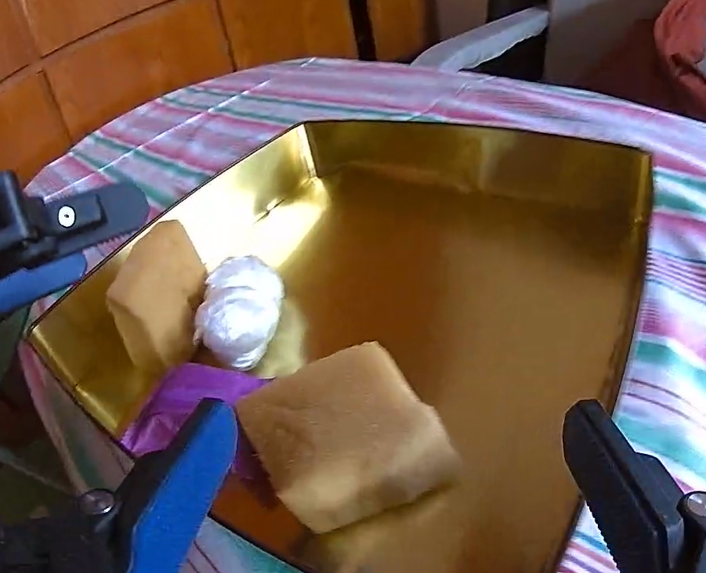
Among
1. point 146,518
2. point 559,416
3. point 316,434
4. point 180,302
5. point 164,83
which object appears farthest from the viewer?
point 164,83

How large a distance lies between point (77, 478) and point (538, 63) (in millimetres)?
1082

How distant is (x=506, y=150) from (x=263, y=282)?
17.9 centimetres

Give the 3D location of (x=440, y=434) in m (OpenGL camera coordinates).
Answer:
(0.028, -0.049, -0.151)

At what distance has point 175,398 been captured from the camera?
188 millimetres

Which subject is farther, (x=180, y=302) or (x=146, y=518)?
(x=180, y=302)

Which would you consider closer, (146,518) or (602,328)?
(146,518)

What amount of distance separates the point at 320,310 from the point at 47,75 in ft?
2.382

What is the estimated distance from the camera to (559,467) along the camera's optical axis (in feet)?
0.549

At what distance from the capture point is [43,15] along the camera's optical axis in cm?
58.5

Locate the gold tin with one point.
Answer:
(552,550)

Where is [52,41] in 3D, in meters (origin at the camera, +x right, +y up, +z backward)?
(-0.519, 0.402, -0.619)

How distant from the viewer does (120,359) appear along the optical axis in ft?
0.881

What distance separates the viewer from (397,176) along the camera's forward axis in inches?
14.23

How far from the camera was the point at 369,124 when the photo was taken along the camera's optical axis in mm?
350

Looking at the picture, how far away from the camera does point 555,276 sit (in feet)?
0.812

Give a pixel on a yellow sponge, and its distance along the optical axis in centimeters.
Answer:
[351,448], 15.1 centimeters

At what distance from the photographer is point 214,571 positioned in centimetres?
16.1

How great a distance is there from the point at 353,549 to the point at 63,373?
19.2 cm
